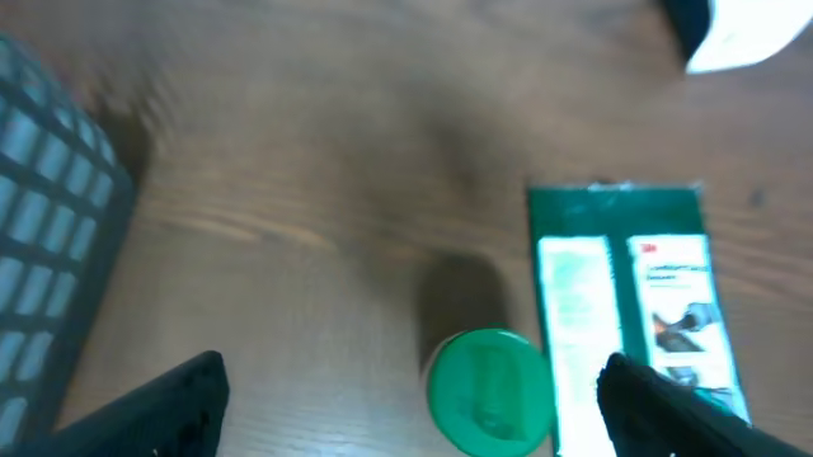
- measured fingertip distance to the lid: 13.0 centimetres
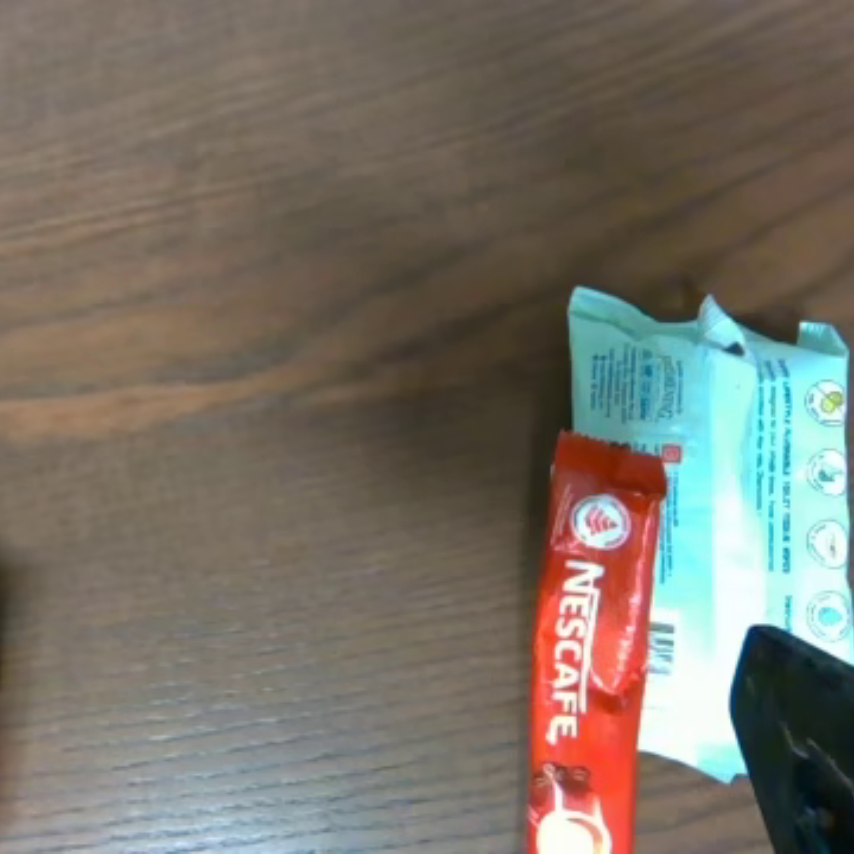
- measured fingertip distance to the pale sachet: 16.3 centimetres
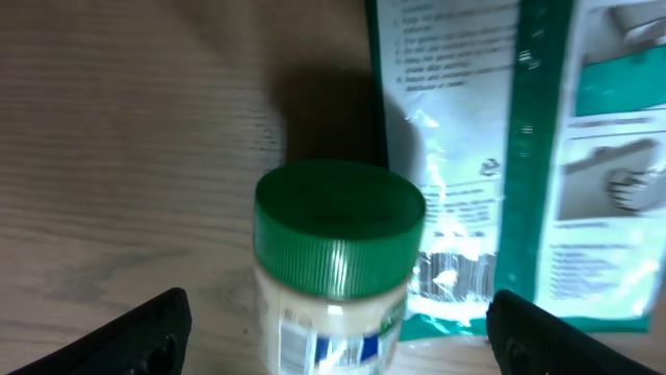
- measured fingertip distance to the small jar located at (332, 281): 1.4 centimetres
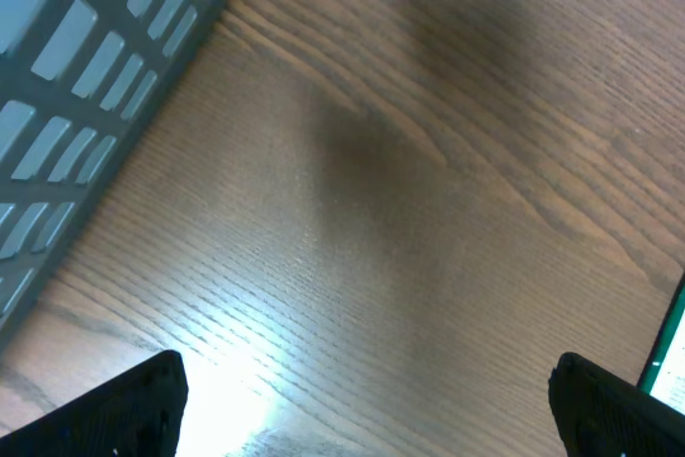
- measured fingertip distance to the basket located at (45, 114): 13.6 centimetres
